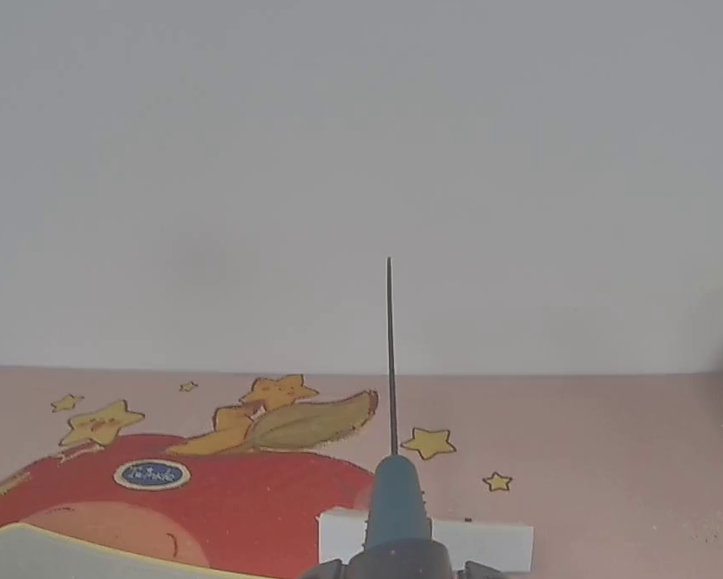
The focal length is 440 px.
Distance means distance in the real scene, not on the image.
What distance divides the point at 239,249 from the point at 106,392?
19.9 cm

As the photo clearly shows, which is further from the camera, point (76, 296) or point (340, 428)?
point (76, 296)

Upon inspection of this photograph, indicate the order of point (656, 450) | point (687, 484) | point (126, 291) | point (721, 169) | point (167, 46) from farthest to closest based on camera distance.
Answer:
point (126, 291), point (167, 46), point (721, 169), point (656, 450), point (687, 484)

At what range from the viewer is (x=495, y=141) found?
336 millimetres

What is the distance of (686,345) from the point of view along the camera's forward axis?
351 millimetres

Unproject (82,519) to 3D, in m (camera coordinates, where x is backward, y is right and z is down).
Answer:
(-0.237, -0.186, 0.143)

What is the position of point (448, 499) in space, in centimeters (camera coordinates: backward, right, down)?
(-24.1, 5.1, 12.6)

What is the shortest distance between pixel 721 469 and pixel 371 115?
0.374 metres

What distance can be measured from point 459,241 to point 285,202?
15.2cm

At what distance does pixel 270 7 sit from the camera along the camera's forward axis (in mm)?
335

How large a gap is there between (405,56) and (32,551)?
0.432 m

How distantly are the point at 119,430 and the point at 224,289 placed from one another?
15.8 cm

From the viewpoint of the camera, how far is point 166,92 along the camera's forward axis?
367mm

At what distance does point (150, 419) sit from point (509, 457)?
295 mm

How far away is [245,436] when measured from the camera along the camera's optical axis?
322mm

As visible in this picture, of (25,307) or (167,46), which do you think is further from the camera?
(25,307)

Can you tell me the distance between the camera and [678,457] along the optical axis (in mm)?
246

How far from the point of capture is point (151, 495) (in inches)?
10.27

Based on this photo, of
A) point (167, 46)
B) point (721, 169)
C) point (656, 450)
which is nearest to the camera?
point (656, 450)

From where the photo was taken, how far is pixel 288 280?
0.398m

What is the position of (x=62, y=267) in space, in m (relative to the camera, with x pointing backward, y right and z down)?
(-0.432, -0.324, -0.030)

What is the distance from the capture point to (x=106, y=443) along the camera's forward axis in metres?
0.319

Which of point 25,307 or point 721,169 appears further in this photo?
point 25,307
